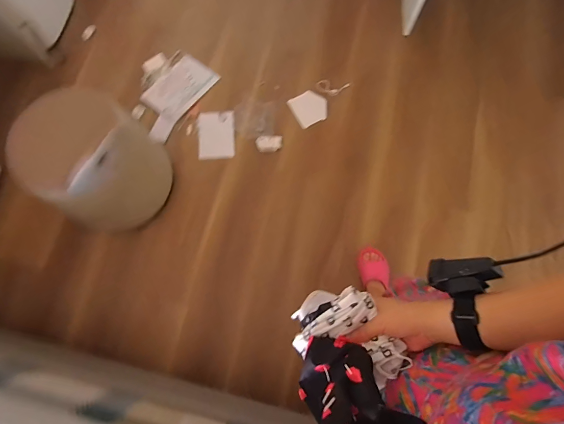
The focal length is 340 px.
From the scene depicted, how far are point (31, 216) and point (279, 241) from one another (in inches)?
43.23

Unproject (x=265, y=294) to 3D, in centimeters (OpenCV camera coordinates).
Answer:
(-6.5, 33.2, 134.9)

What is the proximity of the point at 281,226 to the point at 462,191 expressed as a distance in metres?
0.76

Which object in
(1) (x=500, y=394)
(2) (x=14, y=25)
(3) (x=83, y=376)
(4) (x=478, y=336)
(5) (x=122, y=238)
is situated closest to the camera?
(1) (x=500, y=394)

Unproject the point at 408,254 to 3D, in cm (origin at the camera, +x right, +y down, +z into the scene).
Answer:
(50.4, 17.0, 133.9)

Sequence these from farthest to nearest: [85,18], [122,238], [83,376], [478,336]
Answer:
1. [85,18]
2. [122,238]
3. [83,376]
4. [478,336]

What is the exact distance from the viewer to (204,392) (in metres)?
0.96

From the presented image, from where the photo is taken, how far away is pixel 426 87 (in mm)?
1515

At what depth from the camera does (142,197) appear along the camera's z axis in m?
1.31

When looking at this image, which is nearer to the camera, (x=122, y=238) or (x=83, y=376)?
(x=83, y=376)

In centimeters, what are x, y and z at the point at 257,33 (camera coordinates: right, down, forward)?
(-11.9, -85.6, 161.5)

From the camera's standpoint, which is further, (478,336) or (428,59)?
(428,59)

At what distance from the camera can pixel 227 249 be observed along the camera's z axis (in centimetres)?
139.8

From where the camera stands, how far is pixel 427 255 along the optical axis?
1314mm

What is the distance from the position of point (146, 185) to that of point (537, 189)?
165.9 centimetres

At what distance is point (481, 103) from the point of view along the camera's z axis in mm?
1522

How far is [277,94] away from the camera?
59.91 inches

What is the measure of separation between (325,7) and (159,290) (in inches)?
63.40

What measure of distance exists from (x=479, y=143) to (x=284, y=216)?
2.973 feet

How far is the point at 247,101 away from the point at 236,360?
3.522ft

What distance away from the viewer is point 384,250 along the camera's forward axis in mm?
1359

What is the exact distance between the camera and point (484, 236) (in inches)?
52.41
